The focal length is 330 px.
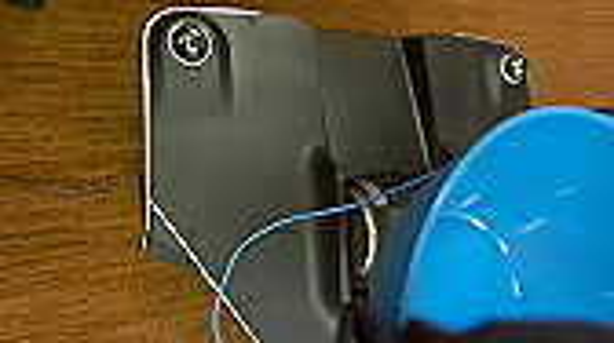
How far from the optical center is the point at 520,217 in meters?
0.183

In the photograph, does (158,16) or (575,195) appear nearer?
(575,195)

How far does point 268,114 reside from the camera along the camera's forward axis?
438 millimetres

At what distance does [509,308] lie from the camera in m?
0.182

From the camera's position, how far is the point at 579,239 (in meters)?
0.171

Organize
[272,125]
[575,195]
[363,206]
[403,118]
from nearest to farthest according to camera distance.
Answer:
[575,195], [363,206], [272,125], [403,118]

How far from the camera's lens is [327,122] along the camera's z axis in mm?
503

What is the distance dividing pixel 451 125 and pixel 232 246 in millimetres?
391

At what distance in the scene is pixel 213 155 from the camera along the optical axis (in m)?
0.410

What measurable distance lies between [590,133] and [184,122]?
382 millimetres

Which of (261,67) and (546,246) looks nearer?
(546,246)

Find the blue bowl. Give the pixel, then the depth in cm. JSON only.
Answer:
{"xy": [513, 228], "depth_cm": 18.6}

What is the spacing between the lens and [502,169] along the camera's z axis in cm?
16.4

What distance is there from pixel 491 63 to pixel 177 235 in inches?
22.79

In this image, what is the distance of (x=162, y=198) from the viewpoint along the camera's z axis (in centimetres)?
38.4

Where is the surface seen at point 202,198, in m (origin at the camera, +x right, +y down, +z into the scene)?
(-0.124, 0.033, 0.396)

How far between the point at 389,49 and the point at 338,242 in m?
0.360

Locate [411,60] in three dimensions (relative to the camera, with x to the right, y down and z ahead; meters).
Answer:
(0.178, -0.191, 0.566)
